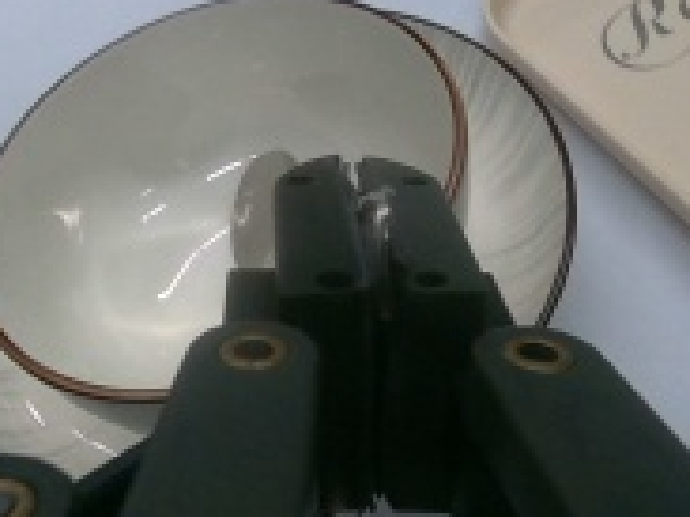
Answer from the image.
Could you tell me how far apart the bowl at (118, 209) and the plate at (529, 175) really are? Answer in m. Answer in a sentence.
The bowl at (118, 209) and the plate at (529, 175) sit about 0.112 m from each other.

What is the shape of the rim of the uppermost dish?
Round

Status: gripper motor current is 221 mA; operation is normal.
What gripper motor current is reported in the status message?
221 mA

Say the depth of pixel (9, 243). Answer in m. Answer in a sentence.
In this image, the depth of pixel (9, 243) is roughly 0.192 m.

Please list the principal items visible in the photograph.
Two stacked dishes, a lettered tray-like item, a gripper

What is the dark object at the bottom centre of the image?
A robotic gripper

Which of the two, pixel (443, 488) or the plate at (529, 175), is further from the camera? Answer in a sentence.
Between pixel (443, 488) and the plate at (529, 175), the one lying at greater depth is the plate at (529, 175).

